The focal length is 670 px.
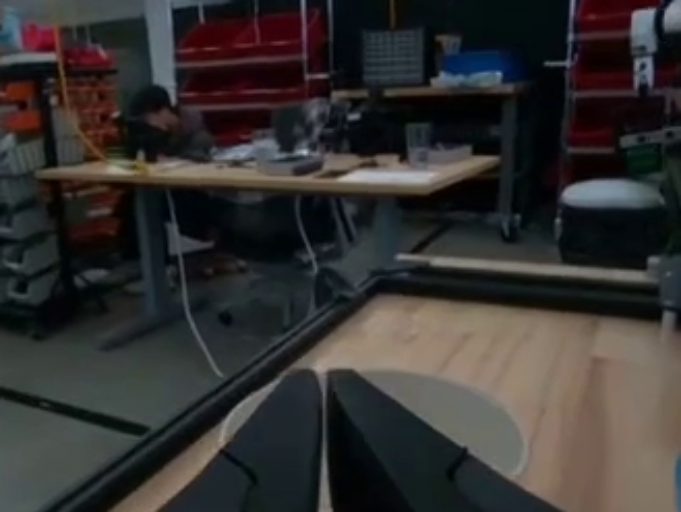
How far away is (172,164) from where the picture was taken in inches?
109.02

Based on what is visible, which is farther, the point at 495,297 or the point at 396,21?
the point at 396,21

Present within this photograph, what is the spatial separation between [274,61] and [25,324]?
2.694 meters

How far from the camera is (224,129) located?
201.92 inches

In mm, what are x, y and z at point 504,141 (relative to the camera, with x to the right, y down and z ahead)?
(999, -701, 4328)

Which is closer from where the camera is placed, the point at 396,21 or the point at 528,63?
the point at 528,63

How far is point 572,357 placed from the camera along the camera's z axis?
641 mm

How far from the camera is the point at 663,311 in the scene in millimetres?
725

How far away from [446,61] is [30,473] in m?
3.640

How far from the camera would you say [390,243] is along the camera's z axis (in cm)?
237.5

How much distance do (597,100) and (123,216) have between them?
2.739m

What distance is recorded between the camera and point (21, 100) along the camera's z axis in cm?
310.4

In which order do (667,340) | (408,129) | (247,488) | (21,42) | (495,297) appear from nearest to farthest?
(247,488) < (667,340) < (495,297) < (408,129) < (21,42)

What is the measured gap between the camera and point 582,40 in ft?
13.122

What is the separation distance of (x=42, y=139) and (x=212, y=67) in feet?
7.430

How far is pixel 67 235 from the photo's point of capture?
127.62 inches

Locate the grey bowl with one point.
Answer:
[475, 419]

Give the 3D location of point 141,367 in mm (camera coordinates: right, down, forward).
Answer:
(-831, 466, 2709)
